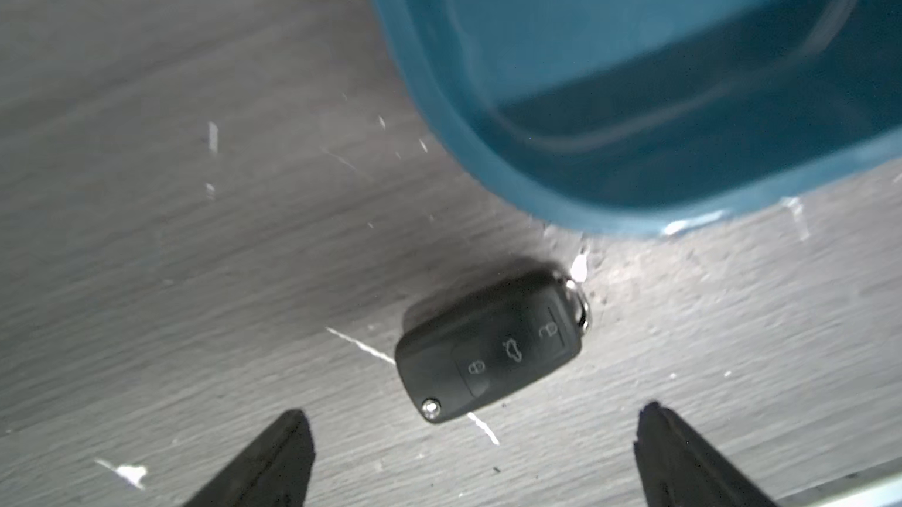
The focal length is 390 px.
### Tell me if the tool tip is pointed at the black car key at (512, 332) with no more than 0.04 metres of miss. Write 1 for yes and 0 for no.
1

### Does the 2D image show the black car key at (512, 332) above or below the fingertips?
The black car key at (512, 332) appears above the fingertips in the 2D image.

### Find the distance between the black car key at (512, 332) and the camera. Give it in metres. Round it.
That's 0.13 metres.

